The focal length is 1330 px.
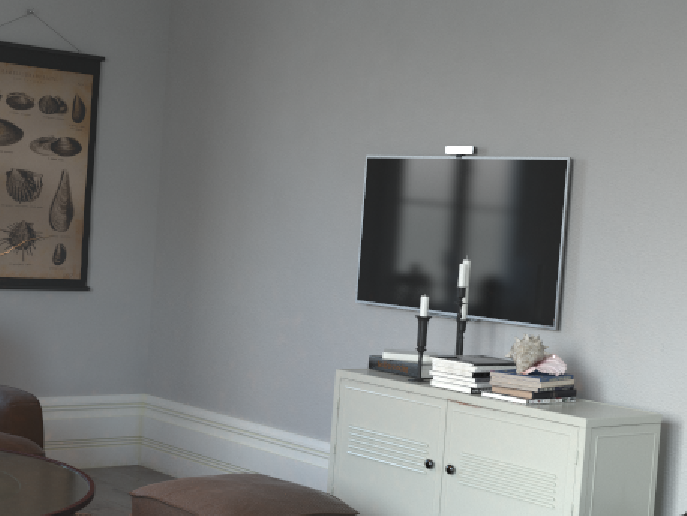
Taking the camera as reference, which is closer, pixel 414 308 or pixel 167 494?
pixel 167 494

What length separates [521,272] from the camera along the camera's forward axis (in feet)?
15.8

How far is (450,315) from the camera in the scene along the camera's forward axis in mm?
5084

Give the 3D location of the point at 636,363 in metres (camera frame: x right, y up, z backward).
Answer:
(0.98, -0.36, -4.48)

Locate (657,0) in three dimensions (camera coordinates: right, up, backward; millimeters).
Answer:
(1047, 857, -4480)

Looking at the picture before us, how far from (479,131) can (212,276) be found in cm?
180

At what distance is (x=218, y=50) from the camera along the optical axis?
6356 millimetres

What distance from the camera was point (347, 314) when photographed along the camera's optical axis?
5593mm

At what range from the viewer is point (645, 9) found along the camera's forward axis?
14.8ft

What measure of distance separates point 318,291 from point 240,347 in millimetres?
612

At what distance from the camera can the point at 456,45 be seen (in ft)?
17.0

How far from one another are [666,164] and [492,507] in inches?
49.9

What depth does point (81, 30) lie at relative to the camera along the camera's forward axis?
6.36 metres

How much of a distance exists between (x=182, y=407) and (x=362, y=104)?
1848 mm

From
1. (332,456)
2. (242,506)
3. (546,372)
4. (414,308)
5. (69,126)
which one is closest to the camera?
(242,506)

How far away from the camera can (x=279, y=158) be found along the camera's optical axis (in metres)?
5.97

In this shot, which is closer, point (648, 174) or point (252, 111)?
point (648, 174)

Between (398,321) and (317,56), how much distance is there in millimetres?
1262

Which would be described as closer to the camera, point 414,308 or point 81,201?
point 414,308

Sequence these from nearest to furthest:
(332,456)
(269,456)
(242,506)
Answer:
(242,506)
(332,456)
(269,456)

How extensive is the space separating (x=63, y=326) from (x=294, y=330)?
126 cm

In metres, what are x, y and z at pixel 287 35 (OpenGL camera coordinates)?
(-0.25, 1.00, -5.96)

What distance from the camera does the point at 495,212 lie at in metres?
4.93
